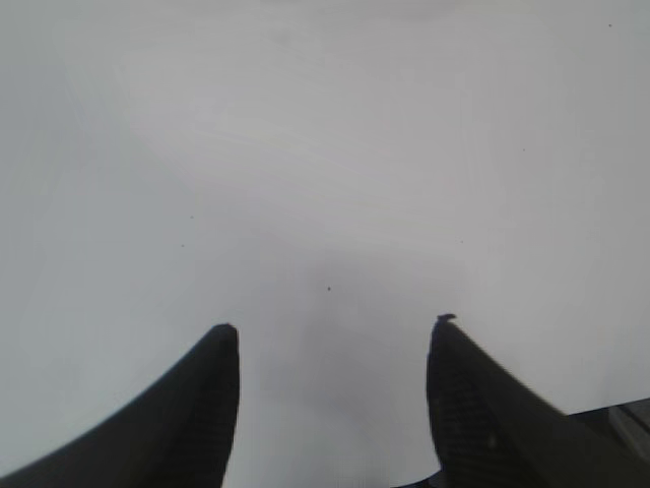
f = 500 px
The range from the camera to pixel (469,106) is 30 cm.
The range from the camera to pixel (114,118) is 28 cm.
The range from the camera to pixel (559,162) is 31 cm.
